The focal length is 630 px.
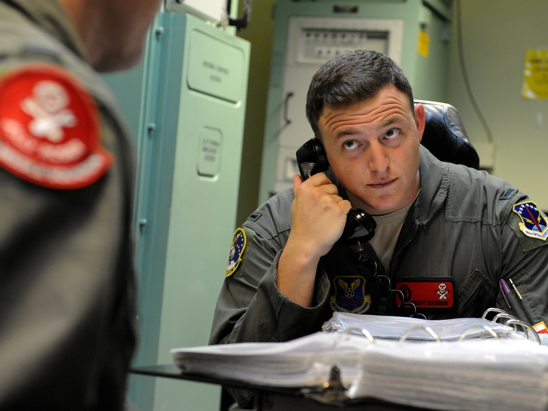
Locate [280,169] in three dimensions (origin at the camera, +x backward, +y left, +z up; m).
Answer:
(-3.06, -0.03, 0.17)

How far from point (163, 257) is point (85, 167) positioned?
1870 millimetres

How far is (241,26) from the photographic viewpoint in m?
2.48

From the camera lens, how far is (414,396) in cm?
58

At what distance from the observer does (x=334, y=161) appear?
4.56 feet

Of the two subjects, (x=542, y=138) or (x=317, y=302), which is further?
(x=542, y=138)

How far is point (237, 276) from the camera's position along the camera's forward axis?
1.32 metres

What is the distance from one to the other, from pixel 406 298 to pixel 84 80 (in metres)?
1.01

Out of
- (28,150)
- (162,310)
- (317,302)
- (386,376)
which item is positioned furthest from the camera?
(162,310)

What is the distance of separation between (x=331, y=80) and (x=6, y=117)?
3.48 ft

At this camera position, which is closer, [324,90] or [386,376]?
[386,376]

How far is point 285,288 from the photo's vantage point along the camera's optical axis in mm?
1170

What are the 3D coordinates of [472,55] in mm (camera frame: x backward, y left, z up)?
(-3347, -1051, 797)

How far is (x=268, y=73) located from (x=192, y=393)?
1.94 m

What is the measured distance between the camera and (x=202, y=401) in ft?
8.11

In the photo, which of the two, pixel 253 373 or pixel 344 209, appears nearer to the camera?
pixel 253 373

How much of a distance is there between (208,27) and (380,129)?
4.04ft

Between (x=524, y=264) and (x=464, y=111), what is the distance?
2.21m

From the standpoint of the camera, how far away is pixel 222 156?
2482mm

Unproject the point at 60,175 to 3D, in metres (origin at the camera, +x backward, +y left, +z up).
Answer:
(-0.36, 0.12, 0.02)

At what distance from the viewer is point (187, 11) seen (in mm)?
2333

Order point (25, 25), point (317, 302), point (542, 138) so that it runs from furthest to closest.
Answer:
point (542, 138) → point (317, 302) → point (25, 25)

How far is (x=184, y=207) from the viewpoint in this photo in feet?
7.49
